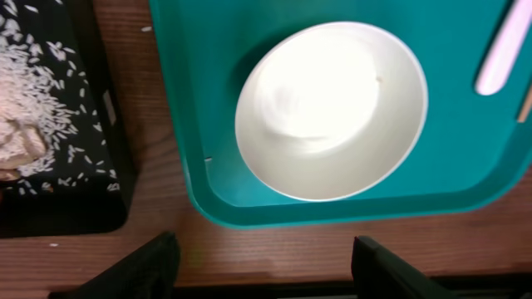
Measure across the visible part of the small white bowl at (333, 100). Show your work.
Actual size ≈ 11.8 cm
Opposite edges: (262, 180), (401, 41)
Size in pixels = √((401 - 262)² + (180 - 41)²) = 197 px
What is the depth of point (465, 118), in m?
0.227
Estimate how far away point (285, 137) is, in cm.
21.6
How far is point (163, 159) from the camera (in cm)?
22.9
